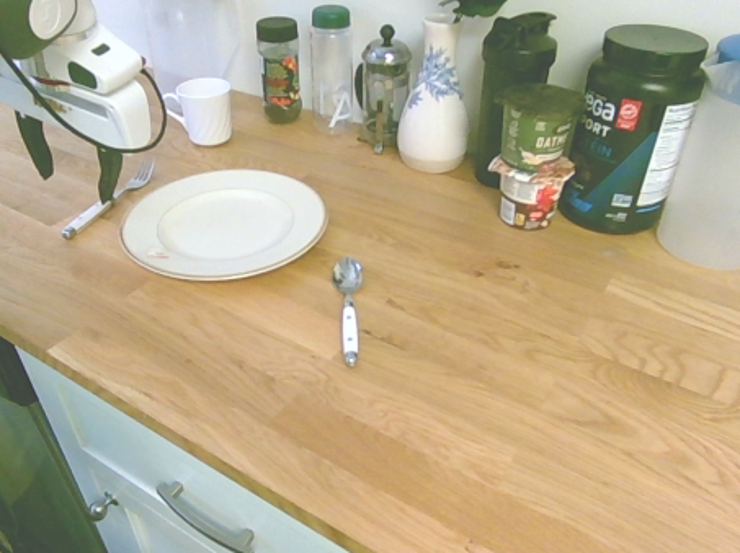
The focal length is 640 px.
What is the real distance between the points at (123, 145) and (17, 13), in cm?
19.3
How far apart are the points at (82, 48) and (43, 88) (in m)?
0.089
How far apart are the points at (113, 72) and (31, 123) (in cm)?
16.8
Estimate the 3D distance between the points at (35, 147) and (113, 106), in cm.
17.3
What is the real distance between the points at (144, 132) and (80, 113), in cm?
6.8
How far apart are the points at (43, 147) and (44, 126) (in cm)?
2.6
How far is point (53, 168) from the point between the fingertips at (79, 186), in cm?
4.1
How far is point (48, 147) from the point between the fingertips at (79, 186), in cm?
5.7
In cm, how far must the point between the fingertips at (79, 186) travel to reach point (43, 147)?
6.0
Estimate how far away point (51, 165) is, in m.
0.799
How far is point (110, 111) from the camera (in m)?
0.673
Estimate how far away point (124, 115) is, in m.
0.666
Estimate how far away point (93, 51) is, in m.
0.642
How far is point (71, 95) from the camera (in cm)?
68.4
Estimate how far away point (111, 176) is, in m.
0.762
